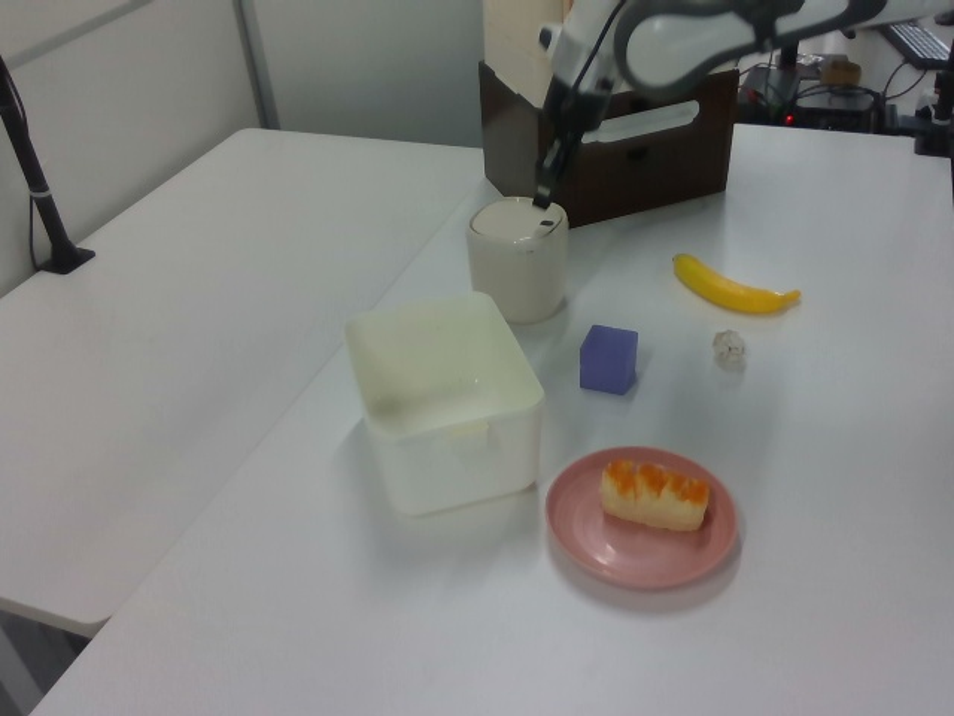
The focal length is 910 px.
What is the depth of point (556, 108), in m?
1.086
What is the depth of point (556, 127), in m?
1.097
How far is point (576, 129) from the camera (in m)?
1.092
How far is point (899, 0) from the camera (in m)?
0.852
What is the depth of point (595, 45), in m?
1.019
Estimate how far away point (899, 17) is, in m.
0.871
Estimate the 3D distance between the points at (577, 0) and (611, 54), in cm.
7.0
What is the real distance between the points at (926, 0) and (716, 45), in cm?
19.3
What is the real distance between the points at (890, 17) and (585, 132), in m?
0.354
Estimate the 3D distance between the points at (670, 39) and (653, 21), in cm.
2.4
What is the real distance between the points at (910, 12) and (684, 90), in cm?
21.7
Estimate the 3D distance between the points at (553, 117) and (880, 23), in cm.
36.9
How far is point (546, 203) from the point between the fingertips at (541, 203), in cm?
1.3
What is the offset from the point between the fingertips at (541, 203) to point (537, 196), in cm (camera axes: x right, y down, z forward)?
-0.7, -0.6, -2.0
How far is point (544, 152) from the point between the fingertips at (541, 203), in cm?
8.2
